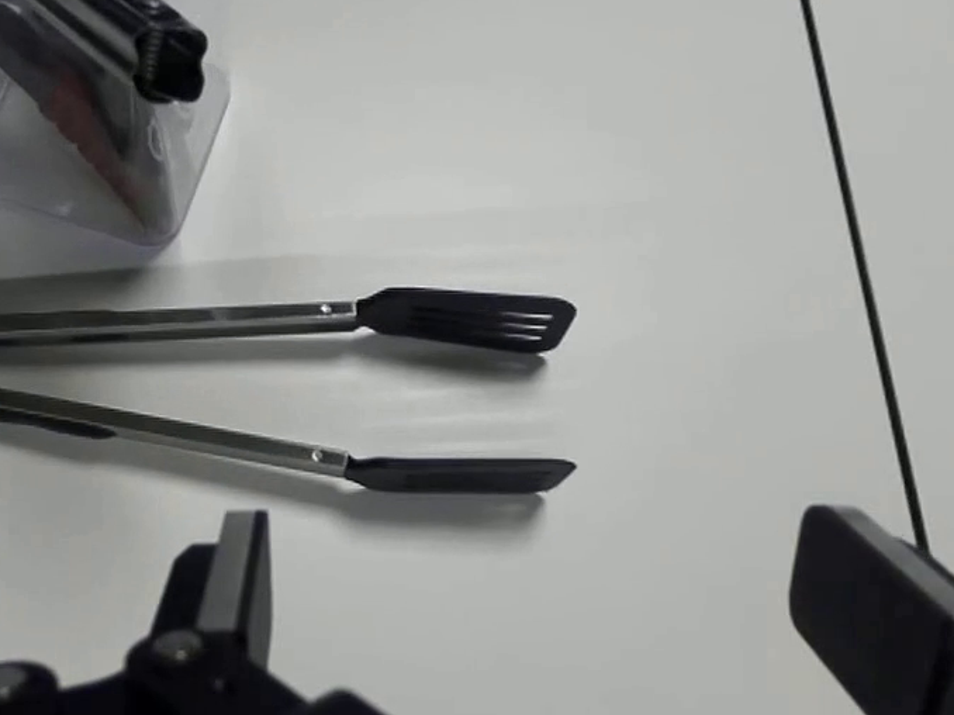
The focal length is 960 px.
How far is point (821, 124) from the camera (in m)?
0.465
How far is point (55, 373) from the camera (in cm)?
40.2
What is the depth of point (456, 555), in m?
0.398
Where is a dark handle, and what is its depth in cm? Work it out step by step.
Location: (390, 475)
Opposite edges: (345, 475), (567, 477)
Size in pixels = √((567 − 345)² + (477 − 475)²) = 222 px
Actual size ≈ 9.0 cm
Distance = focal length × actual size ÷ size in pixels = 960 × 9.0 ÷ 222 = 38.9 cm
